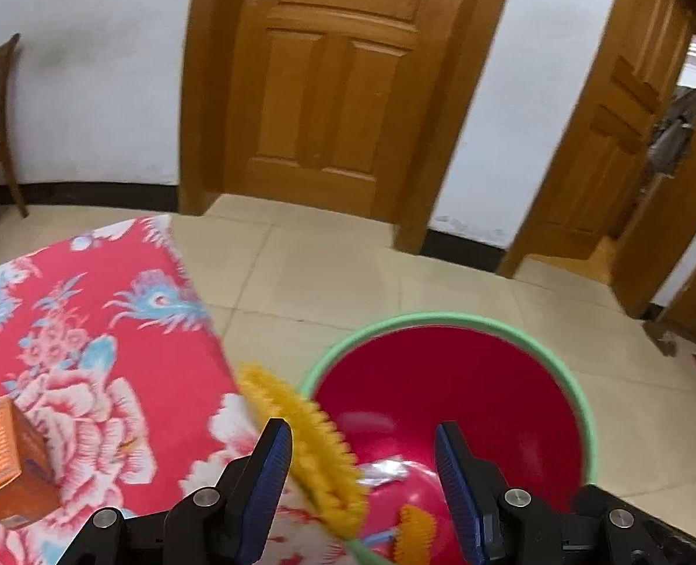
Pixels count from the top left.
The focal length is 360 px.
**What's the z-distance of the silver wrapper seen at (383,470) from the camera? Give it in centimeters. Just the number.**
41.4

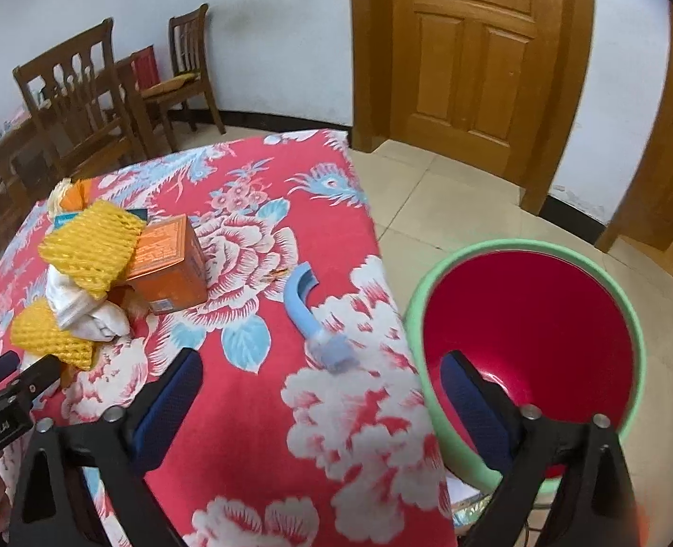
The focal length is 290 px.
**What's the z-distance of the orange box seen at (168,263) from the camera? Give it in centimeters. Just the number.**
15.6

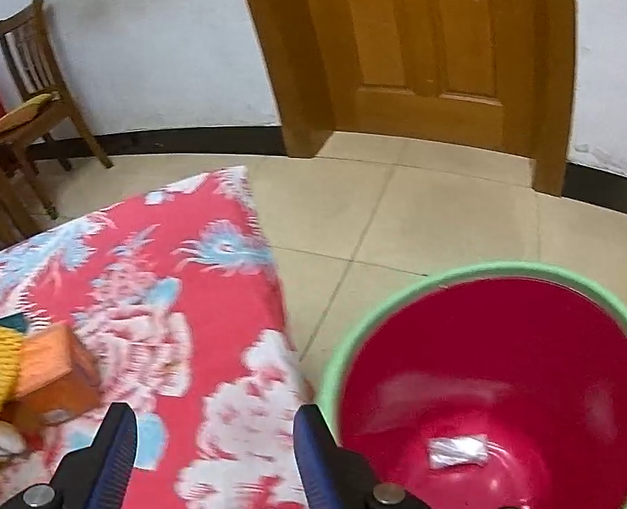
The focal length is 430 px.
**What's the z-distance of the red bin seen at (498,394) from the camera? Give it in centimeters. Just the number.**
39.9

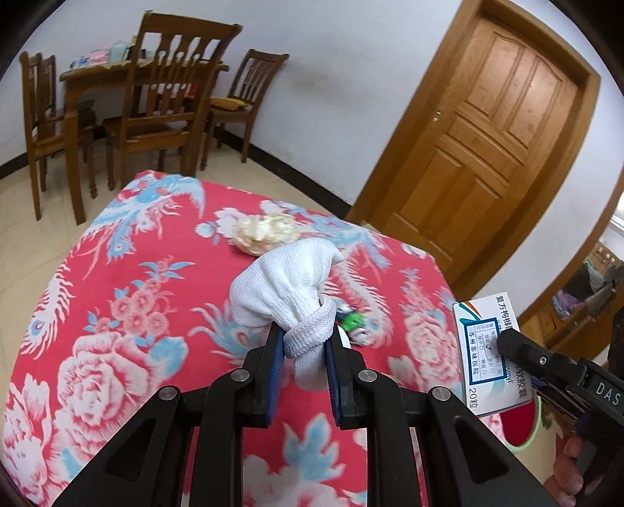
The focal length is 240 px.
**What's the z-distance of the wooden door seen at (488,137) from the camera? Give it in centimeters. Just the number.**
99.3

